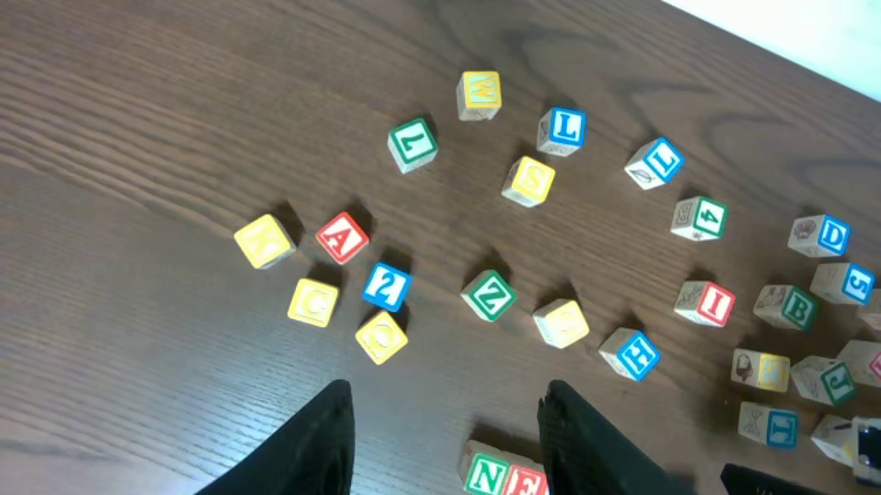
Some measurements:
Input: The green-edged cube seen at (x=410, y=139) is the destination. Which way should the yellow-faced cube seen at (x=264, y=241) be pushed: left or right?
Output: Right
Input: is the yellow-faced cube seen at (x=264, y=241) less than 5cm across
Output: Yes
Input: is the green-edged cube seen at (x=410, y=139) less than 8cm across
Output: Yes
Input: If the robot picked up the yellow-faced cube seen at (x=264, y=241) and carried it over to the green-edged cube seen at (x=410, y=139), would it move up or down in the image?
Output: Up
